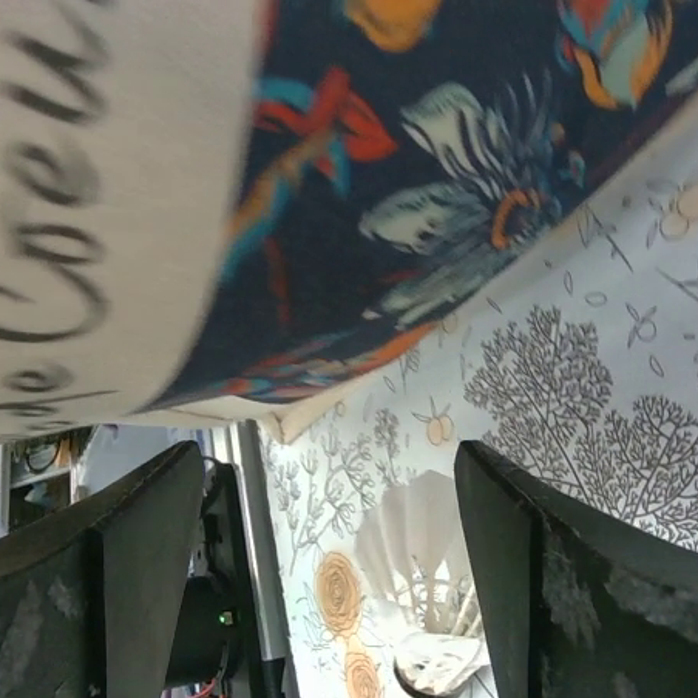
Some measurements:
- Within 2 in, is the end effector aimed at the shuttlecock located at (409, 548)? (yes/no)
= no
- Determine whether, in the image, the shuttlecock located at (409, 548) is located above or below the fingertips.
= below
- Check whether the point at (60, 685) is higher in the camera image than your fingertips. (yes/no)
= no
